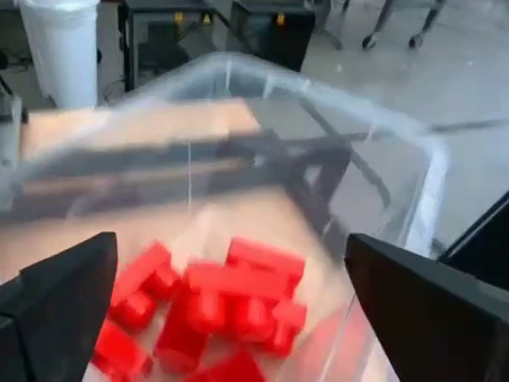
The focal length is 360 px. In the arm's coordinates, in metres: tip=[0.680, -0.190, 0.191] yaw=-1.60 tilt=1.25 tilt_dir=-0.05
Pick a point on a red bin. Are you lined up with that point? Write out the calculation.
Red bin: pixel (222, 305)
Going straight down, the gripper lands: below the picture
Offset right in the picture ≈ 0.011 m
Offset up in the picture ≈ 0.064 m
Picture right, in the arm's axes = (cos(yaw), sin(yaw)) = (cos(-1.60), sin(-1.60)) = (-0.029, -1.000)
Picture up, in the arm's axes = (-sin(yaw), cos(yaw)) = (1.000, -0.029)
Move = offset right × picture right + offset up × picture up = 0.011 × (-0.029, -1.000) + 0.064 × (1.000, -0.029) = (0.064, -0.013) m
Target = tip + move = (0.680, -0.190) + (0.064, -0.013) = (0.744, -0.203) m
Distance to move = √(0.064² + (-0.013)²) = 0.065 m
Lined up (within 0.02 m)? 0.065 ≥ 0.02, so no
